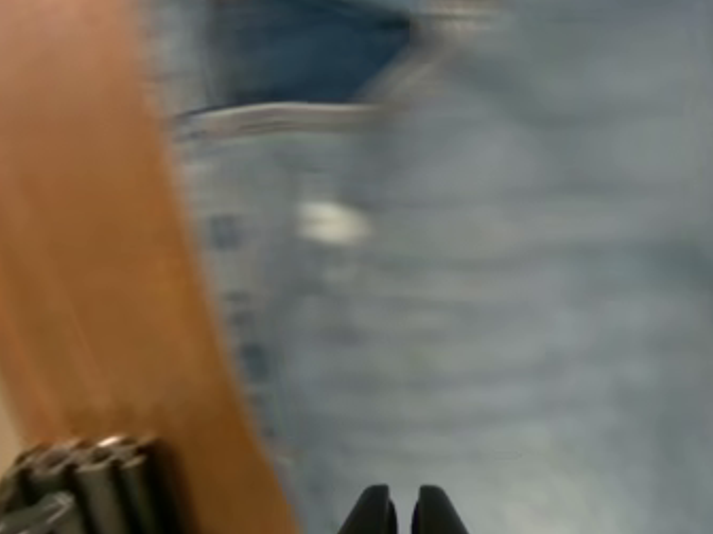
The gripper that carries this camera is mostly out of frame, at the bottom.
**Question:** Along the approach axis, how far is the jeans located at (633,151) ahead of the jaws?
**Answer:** 17.4 centimetres.

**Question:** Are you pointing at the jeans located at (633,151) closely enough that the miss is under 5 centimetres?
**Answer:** No.

